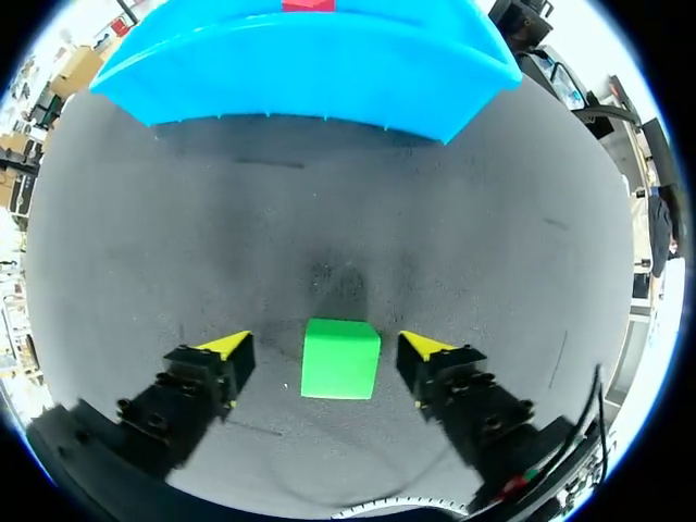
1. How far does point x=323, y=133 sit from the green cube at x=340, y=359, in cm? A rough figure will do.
11 centimetres
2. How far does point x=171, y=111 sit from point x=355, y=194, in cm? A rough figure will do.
13 centimetres
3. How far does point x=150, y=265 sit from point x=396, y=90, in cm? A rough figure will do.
16 centimetres
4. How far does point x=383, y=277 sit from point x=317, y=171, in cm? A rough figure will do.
6 centimetres
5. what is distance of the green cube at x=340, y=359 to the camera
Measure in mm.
78 millimetres
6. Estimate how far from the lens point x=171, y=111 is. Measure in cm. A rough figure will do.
10 centimetres
